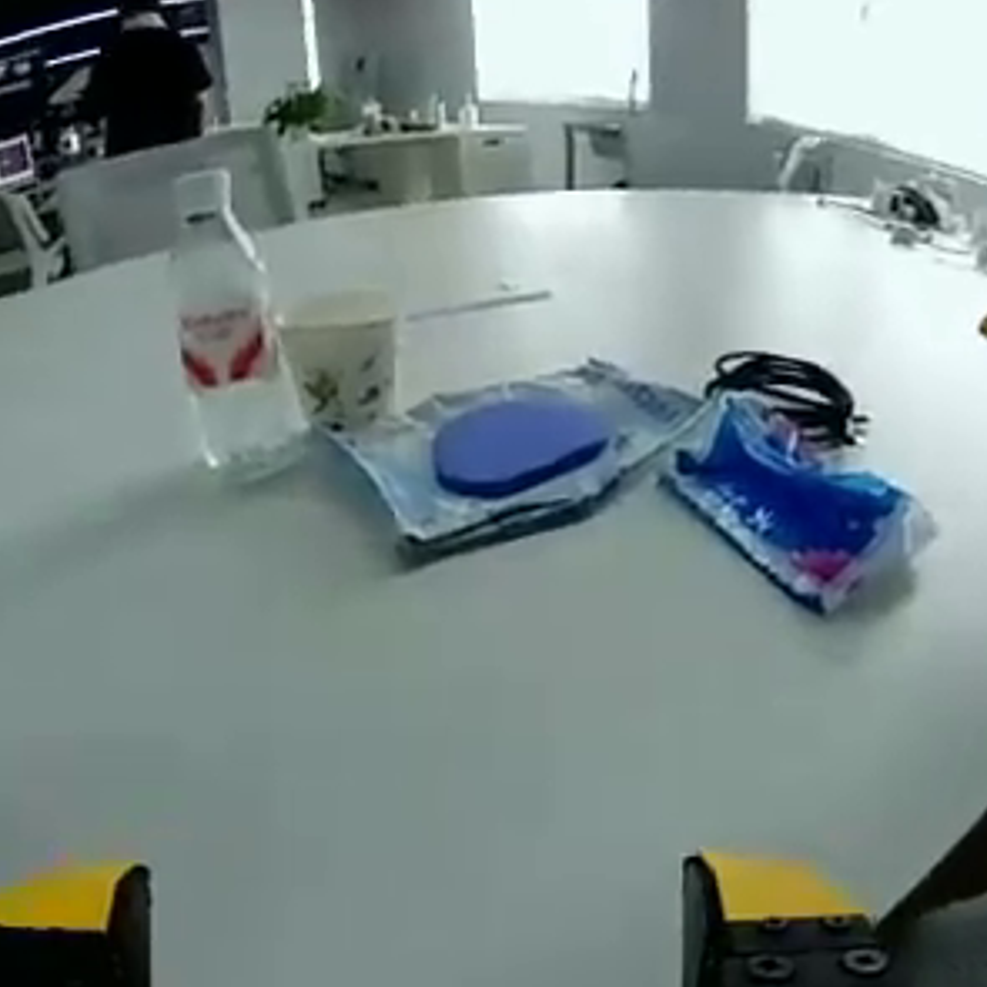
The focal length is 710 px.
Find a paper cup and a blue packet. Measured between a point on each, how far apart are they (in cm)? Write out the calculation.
Paper cup: pixel (339, 339), depth: about 37.2 cm
Blue packet: pixel (831, 530), depth: about 30.0 cm
Offset across the image: about 26.6 cm
Depth offset = 37.2 - 30.0 = 7.2 cm
Total distance = sqrt(offset across the image^2 + depth offset^2) = sqrt(26.6^2 + 7.2^2) = 27.6 cm
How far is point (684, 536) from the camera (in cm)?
33.3
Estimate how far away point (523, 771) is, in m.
0.23
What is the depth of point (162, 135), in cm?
222.5
